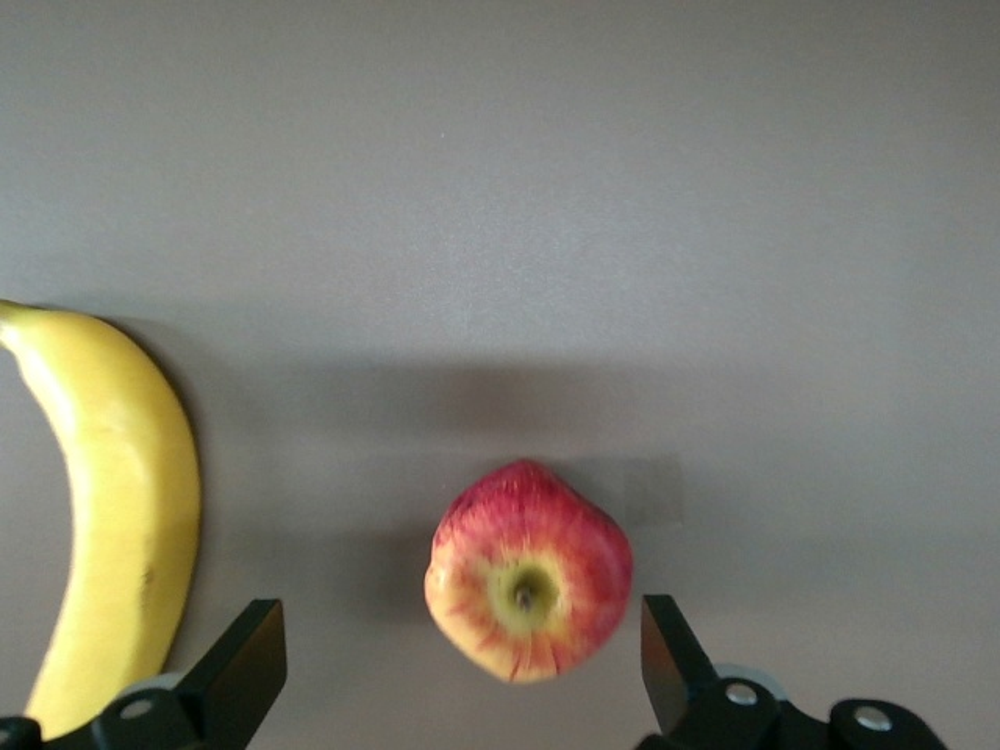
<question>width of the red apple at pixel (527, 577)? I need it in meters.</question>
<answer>0.067</answer>
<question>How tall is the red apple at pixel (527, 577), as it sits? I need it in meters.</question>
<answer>0.057</answer>
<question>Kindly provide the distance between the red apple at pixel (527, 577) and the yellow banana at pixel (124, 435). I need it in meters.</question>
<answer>0.153</answer>
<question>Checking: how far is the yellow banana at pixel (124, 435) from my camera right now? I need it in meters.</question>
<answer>0.218</answer>
